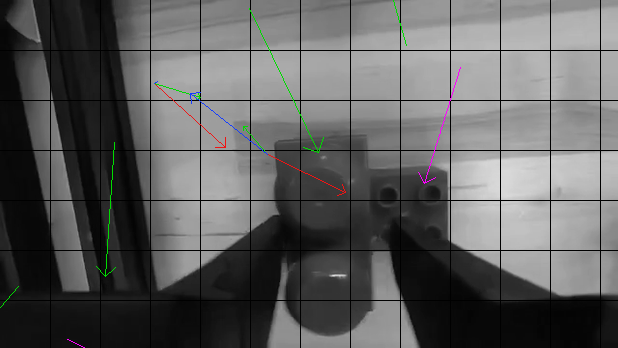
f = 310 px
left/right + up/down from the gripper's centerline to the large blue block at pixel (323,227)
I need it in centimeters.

Left by 0.6 cm, then up by 1.0 cm.

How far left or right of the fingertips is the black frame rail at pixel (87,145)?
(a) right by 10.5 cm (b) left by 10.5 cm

b

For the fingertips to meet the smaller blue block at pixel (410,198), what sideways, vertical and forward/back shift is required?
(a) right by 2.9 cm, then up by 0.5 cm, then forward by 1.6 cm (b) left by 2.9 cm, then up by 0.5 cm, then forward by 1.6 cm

a

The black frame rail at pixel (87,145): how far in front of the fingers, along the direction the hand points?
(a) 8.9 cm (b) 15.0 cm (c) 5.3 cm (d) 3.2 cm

d

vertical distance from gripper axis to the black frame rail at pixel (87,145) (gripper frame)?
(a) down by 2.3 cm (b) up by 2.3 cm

b

